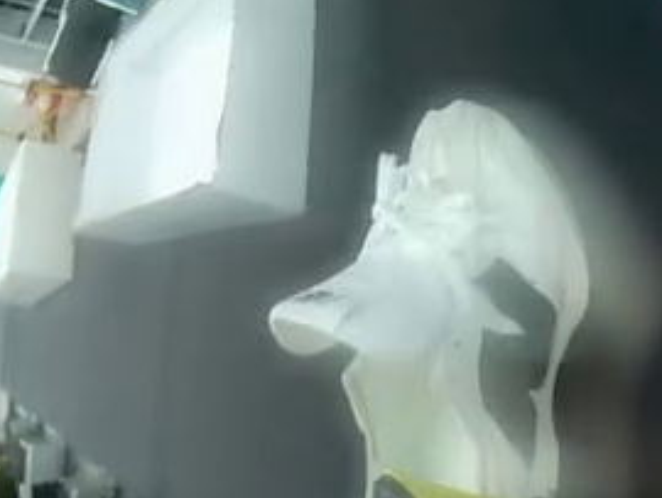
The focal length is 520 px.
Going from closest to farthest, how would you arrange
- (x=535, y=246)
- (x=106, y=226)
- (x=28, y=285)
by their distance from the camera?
1. (x=535, y=246)
2. (x=106, y=226)
3. (x=28, y=285)

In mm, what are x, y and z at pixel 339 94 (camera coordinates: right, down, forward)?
(12, -141, 462)

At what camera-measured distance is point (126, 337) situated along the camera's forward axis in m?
0.71

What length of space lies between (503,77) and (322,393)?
11.10 inches

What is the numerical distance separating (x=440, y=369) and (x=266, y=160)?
11.07 inches

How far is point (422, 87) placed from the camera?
1.292 feet

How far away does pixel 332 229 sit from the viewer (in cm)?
44.2

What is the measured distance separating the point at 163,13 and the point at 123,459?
62.3cm

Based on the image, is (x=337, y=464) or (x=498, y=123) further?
(x=337, y=464)

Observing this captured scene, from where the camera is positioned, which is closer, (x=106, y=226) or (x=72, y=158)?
(x=106, y=226)

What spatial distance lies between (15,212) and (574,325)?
1012 mm

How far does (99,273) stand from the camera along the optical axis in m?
0.84

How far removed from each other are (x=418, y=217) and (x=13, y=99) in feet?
16.02

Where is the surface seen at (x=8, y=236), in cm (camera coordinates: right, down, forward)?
(-66.1, -3.5, 92.4)

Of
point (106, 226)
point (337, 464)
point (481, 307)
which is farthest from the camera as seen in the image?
point (106, 226)

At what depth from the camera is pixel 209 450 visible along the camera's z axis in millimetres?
513

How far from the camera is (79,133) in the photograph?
3.68 m

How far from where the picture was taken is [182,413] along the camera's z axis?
0.57m

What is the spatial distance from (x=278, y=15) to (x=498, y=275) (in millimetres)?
344

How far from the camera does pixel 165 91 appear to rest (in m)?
0.67

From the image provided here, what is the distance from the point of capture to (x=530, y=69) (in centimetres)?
32.5

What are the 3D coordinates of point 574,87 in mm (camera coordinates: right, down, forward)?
(163, -104, 299)

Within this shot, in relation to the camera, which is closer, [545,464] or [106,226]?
[545,464]
